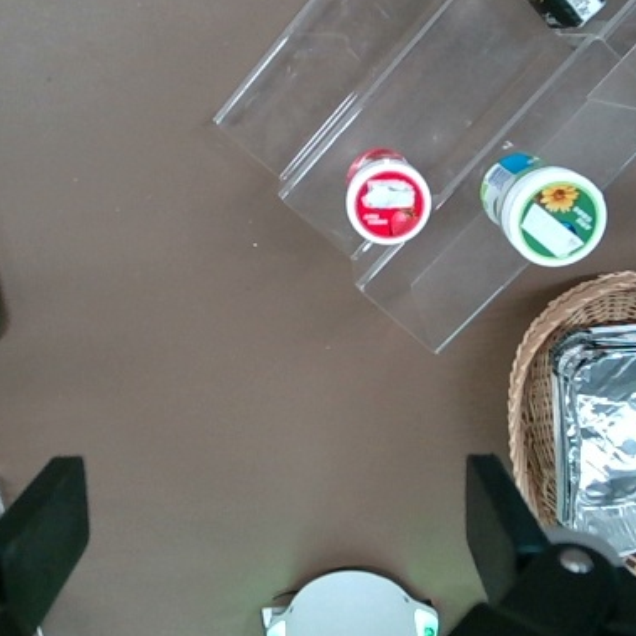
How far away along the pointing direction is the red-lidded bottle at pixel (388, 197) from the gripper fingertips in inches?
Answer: 10.6 inches
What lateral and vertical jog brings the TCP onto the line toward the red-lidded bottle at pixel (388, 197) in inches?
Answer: 2.1 inches to the right / 1.8 inches up
